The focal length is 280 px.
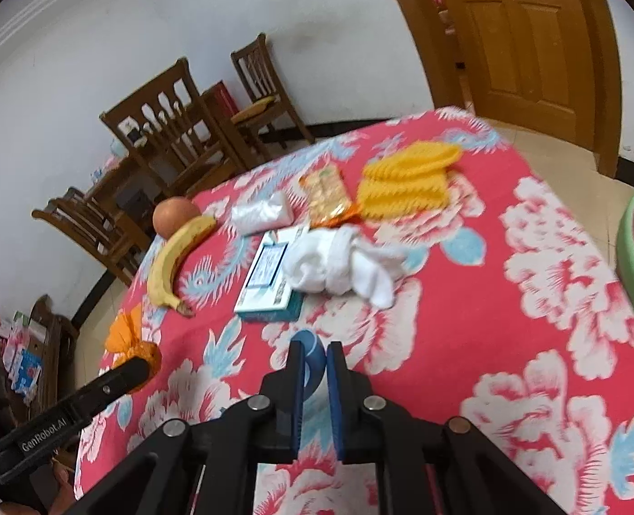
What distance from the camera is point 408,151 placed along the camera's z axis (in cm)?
26.7

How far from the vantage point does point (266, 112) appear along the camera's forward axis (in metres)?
1.553

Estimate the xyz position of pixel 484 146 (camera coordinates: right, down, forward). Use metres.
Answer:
(0.189, -0.130, 0.257)

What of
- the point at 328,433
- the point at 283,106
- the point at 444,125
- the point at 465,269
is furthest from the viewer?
the point at 283,106

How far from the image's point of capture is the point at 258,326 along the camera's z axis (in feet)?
0.703

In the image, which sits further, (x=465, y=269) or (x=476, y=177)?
(x=476, y=177)

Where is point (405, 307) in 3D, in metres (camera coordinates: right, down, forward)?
(0.058, 0.032, 0.174)

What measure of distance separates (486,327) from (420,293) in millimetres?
51

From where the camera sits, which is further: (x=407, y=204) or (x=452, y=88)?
(x=452, y=88)

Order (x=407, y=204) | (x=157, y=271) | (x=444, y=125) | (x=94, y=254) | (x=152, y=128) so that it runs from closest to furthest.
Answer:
1. (x=407, y=204)
2. (x=157, y=271)
3. (x=444, y=125)
4. (x=152, y=128)
5. (x=94, y=254)

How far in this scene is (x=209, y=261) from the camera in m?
0.316

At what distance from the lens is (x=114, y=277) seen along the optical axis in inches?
84.56

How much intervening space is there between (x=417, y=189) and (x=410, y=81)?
134.3cm

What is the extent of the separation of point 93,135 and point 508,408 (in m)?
2.436

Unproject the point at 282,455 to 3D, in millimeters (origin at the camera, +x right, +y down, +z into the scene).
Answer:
(-10, 55, 63)

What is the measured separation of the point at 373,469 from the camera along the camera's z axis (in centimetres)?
11.2

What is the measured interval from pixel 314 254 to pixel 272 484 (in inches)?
5.88

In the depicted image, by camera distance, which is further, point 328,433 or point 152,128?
point 152,128

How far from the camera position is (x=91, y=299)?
2005mm

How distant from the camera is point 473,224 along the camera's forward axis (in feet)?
0.638

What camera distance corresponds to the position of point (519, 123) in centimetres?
111.2

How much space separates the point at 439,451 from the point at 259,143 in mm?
1755

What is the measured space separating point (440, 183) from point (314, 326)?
0.158 meters
